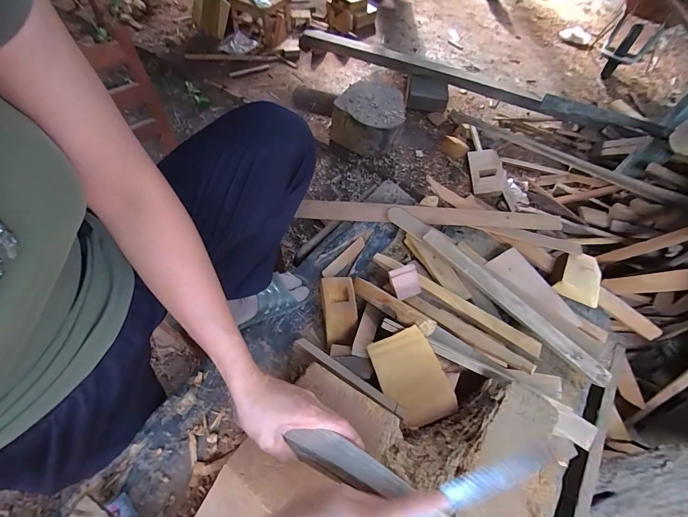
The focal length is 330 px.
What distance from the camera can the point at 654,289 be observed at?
1137mm

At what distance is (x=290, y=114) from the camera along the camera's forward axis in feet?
1.309

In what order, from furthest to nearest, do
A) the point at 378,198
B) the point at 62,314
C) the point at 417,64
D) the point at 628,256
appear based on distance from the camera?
the point at 417,64
the point at 628,256
the point at 378,198
the point at 62,314

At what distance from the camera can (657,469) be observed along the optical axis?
84.1cm

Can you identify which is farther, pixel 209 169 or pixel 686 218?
pixel 686 218

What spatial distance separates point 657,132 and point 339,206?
150.8cm

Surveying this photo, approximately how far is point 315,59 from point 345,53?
0.222m

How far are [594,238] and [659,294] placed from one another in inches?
11.55

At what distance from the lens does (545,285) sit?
0.742m

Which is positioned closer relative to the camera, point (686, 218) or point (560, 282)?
point (560, 282)

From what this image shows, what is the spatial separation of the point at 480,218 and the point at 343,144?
3.912 ft

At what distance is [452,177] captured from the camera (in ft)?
5.845

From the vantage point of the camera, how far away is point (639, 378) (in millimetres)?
1093

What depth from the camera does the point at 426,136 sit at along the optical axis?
199.6 cm

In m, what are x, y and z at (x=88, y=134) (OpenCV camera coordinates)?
(-0.180, -0.088, 0.231)

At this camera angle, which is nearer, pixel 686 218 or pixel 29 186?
pixel 29 186

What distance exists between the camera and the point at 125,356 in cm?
35.3

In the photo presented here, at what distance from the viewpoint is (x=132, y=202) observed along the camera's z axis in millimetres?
277

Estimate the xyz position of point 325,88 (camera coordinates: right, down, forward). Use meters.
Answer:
(-0.123, -1.139, 2.197)

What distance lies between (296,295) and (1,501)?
116.0cm

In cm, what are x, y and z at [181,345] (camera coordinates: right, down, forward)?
(-62.2, 33.1, 124.8)

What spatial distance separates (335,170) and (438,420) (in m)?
1.479

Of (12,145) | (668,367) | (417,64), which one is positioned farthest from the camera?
(417,64)
